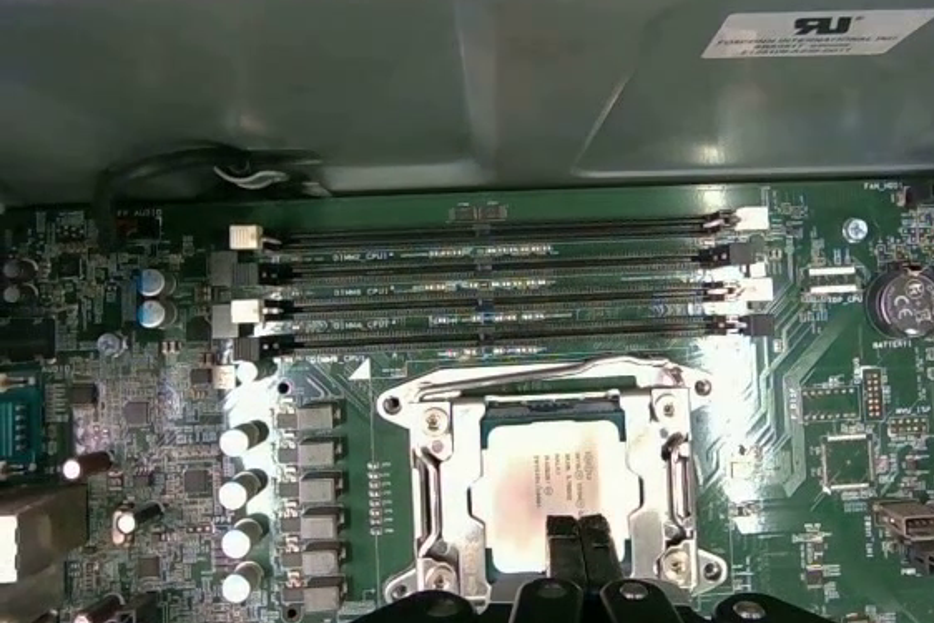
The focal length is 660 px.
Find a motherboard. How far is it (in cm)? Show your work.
Pixel: (290, 397)
Endpoints: (506, 193), (506, 582)
Size in pixels = 582 - 193 = 389 px
True size ~ 11.4 cm
Depth = focal length * true size / size in pixels = 660 * 11.4 / 389 = 19.3 cm
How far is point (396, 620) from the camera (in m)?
0.100
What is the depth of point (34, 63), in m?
0.101
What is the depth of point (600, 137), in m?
0.154
